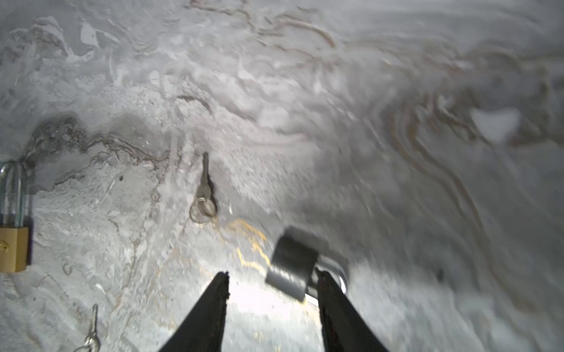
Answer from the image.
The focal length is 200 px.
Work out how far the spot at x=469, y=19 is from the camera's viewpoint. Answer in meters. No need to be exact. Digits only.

0.12

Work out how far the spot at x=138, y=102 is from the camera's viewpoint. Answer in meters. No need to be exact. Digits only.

0.19

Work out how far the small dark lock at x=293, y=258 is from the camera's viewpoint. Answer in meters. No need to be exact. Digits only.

0.13

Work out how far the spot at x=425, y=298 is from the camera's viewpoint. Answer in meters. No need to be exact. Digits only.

0.12

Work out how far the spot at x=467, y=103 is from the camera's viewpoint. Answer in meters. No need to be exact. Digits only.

0.11

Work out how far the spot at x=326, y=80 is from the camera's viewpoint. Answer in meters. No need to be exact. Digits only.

0.14

